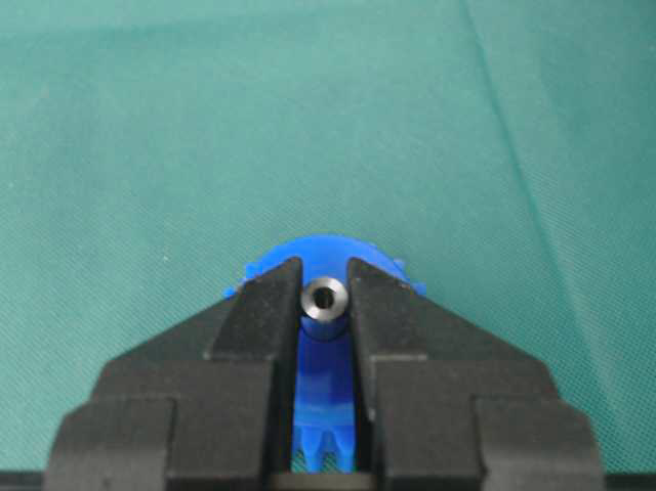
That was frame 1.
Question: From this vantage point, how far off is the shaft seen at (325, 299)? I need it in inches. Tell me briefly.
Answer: Roughly 5.8 in from the viewpoint.

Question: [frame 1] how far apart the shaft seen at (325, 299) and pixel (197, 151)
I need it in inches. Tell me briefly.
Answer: roughly 5.0 in

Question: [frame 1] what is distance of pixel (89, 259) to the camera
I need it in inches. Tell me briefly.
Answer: Depth: 9.1 in.

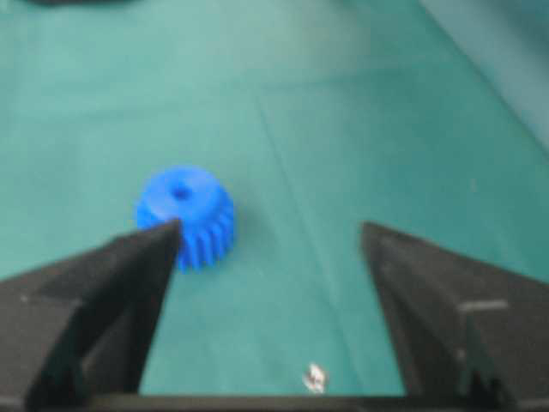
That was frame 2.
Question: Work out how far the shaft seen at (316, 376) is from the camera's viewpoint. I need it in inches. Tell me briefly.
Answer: Close to 10.8 in.

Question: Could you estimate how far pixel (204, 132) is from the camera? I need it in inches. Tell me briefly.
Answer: 18.6 in.

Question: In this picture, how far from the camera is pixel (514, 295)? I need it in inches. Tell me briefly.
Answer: It's 3.9 in away.

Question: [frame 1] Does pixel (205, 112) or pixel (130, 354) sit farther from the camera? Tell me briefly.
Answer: Pixel (205, 112) is more distant.

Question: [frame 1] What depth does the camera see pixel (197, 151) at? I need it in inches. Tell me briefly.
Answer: Roughly 9.9 in.

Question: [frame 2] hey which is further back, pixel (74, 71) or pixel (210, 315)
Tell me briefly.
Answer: That's pixel (74, 71).

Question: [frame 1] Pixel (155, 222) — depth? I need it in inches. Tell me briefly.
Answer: The depth is 9.4 in.

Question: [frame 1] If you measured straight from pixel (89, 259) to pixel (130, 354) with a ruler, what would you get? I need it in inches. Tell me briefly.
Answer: Roughly 5.6 in.

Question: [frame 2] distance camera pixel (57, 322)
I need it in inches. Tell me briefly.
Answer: Depth: 3.5 in.

